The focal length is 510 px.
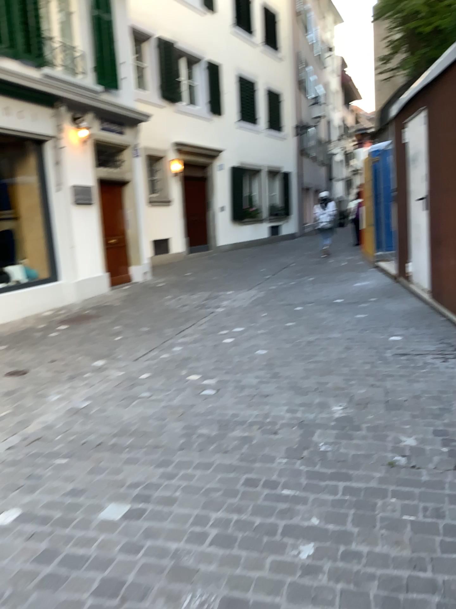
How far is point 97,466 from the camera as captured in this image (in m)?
2.66

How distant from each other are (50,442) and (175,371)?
4.54ft

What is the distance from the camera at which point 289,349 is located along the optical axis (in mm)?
4527

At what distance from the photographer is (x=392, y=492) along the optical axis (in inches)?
85.7

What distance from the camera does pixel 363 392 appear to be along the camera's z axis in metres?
3.37

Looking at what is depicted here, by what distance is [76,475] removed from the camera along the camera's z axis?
102 inches

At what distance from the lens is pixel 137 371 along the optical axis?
14.1 feet

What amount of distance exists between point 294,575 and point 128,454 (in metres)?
1.29

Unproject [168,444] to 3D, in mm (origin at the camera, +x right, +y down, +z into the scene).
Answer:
(-327, 822, 2848)

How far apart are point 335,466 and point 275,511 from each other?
18.1 inches

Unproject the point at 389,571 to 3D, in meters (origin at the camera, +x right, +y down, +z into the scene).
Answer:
(0.55, 0.93, 1.73)

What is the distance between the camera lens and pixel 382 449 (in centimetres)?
256

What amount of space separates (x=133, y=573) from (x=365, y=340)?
325cm

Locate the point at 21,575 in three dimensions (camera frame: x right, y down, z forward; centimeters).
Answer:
(-75, 102, 186)

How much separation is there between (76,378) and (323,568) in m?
2.91

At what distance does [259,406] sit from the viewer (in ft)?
10.8

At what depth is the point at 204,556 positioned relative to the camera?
1.88 meters

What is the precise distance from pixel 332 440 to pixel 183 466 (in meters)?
0.81
